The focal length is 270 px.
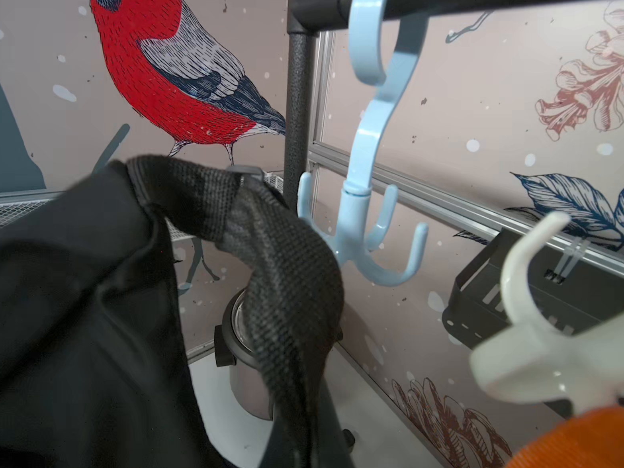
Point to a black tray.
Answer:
[546, 302]

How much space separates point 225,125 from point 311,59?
0.39 metres

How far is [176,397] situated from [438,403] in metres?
0.56

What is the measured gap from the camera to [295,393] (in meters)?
0.07

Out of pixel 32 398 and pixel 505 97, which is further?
pixel 505 97

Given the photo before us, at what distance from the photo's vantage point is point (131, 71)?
38.0cm

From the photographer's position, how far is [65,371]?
92mm

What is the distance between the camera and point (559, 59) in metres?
0.31

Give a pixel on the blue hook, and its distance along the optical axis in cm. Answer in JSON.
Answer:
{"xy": [359, 224], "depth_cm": 14.1}

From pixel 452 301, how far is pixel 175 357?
27.4cm

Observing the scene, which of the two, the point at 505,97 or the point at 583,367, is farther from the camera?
the point at 505,97

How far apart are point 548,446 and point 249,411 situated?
1.649ft

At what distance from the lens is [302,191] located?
0.17 m

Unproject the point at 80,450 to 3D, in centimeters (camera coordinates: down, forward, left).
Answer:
(7.7, 10.1, 8.9)

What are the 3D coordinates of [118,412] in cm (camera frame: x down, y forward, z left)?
(6.4, 10.2, 7.5)

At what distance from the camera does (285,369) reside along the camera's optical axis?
0.07 meters

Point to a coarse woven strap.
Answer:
(289, 285)

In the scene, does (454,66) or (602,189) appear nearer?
(602,189)

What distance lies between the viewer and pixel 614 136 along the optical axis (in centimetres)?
28.9

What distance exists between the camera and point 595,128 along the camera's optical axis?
0.979 ft
